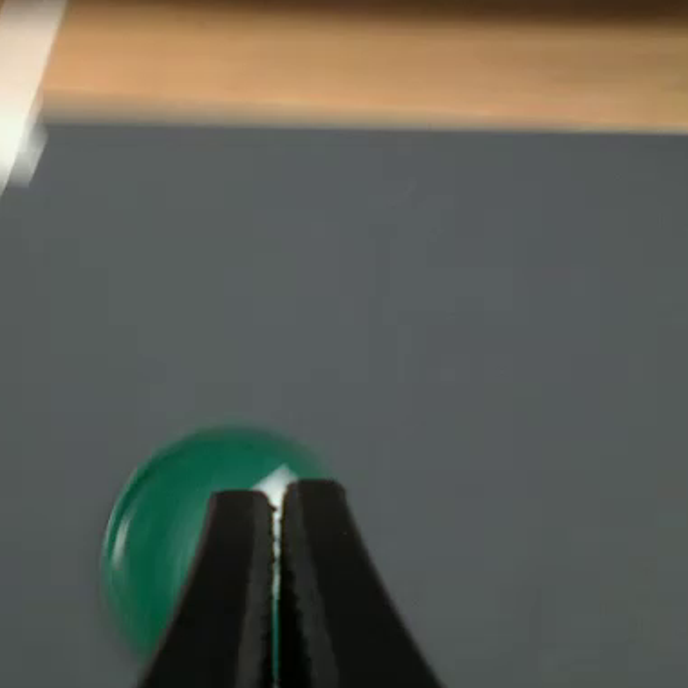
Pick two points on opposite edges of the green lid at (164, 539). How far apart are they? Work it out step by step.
Actual span ≈ 8.2 cm
Edges: (108, 597), (268, 434)
Span in pixels = sqrt((268 - 108)^2 + (597 - 434)^2) = 228 px
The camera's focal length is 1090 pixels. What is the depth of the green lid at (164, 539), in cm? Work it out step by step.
Distance = focal length * actual span / span in pixels = 1090 * 8.2 / 228 = 39.2 cm
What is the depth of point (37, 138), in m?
0.50
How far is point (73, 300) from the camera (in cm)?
45.4
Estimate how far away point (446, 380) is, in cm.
41.6
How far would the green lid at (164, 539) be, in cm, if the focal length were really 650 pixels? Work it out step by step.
Distance = focal length * actual span / span in pixels = 650 * 8.2 / 228 = 23.4 cm
